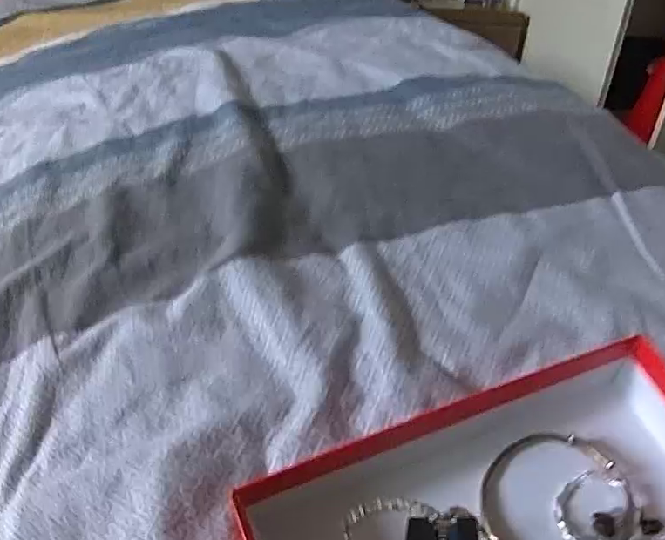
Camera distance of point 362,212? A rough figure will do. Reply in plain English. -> Roughly 37 cm from the viewpoint.
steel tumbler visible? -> No
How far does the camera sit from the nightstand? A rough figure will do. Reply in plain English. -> Approximately 148 cm.
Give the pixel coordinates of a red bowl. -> I don't see any red bowl in this image.
